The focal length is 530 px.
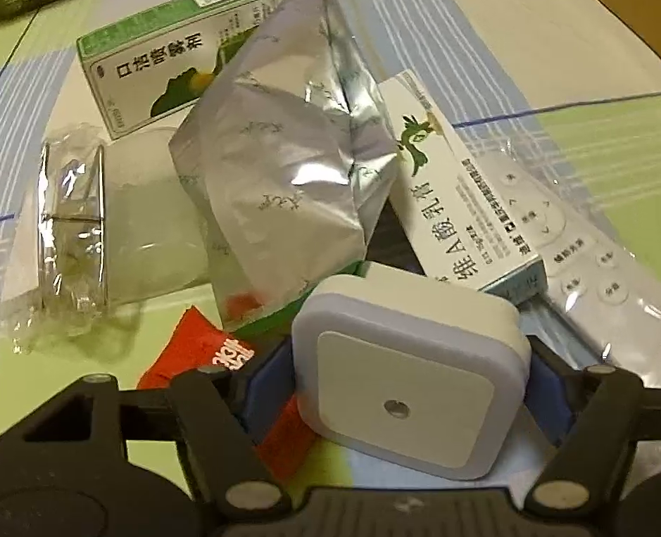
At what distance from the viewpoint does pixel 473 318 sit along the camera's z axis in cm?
12.8

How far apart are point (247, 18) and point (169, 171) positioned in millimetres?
115

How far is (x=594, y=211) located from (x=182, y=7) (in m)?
0.242

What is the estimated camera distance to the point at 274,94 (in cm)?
19.4

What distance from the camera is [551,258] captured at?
0.196 metres

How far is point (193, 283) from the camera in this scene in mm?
221

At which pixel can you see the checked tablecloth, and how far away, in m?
[490, 2], 0.346 m

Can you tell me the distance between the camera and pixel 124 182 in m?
0.209

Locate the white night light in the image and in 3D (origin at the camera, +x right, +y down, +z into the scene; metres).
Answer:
(410,375), at (0.020, 0.027, 0.130)

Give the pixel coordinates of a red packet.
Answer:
[195, 354]

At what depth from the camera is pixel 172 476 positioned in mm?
169

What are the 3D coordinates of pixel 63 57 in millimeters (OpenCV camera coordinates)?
(-210, -152, 340)

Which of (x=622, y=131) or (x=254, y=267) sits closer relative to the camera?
(x=254, y=267)

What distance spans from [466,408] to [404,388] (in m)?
0.017

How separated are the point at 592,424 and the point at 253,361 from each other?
0.080 m

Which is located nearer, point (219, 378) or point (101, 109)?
point (219, 378)

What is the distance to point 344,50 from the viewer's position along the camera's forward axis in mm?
212

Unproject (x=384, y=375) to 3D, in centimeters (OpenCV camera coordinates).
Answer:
(1.3, 2.8, 13.3)

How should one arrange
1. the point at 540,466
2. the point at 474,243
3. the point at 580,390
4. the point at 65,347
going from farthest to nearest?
1. the point at 65,347
2. the point at 474,243
3. the point at 540,466
4. the point at 580,390

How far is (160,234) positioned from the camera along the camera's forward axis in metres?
0.209
